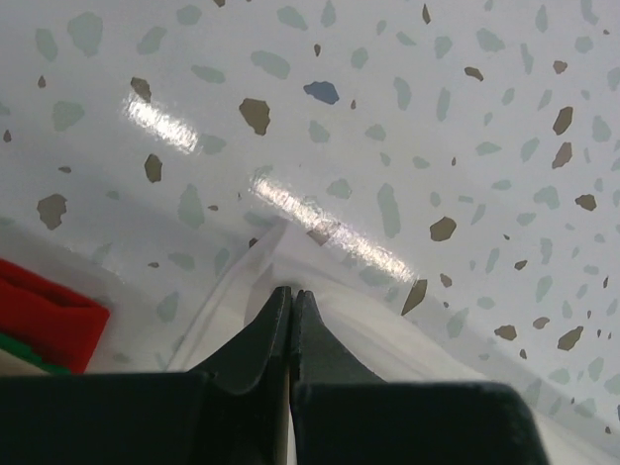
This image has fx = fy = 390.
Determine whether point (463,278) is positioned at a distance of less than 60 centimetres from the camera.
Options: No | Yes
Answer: Yes
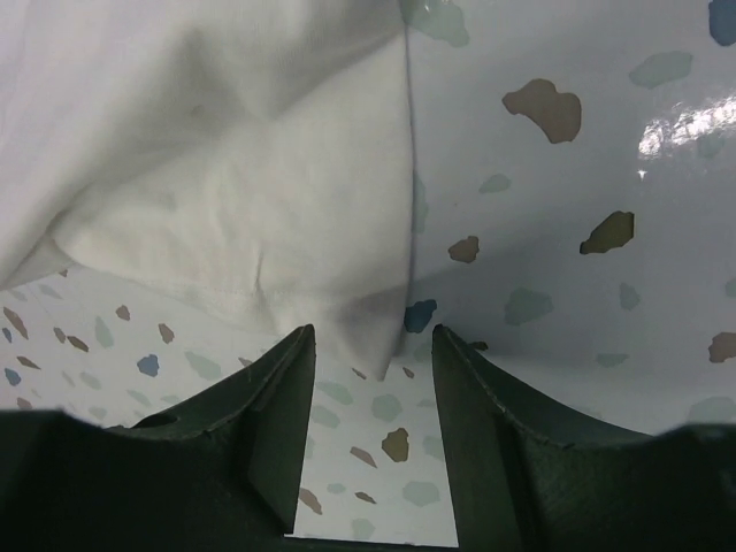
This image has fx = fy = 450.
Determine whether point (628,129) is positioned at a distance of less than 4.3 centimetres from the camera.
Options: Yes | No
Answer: No
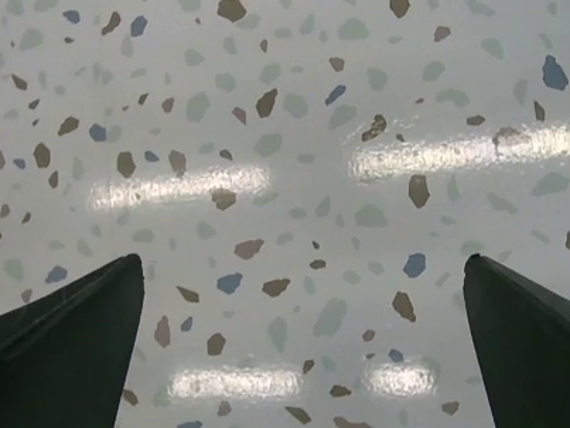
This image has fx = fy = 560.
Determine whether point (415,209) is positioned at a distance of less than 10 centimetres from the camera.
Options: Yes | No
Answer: No
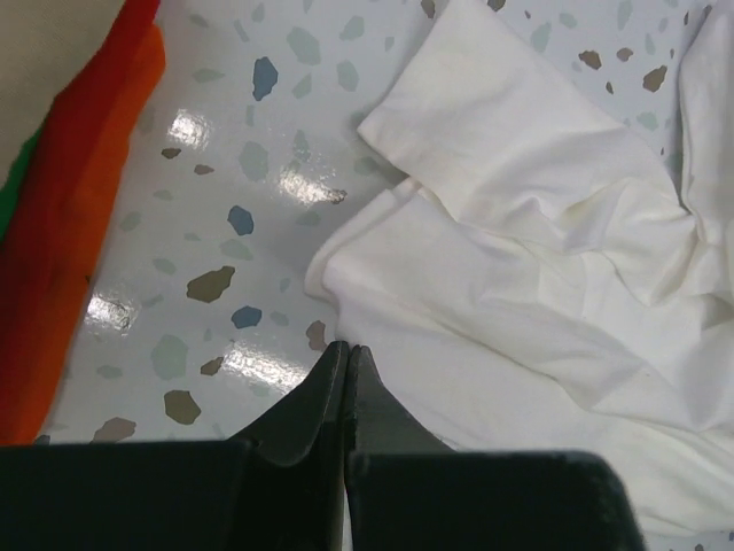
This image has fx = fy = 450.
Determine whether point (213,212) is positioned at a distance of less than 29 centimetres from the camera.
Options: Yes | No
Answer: Yes
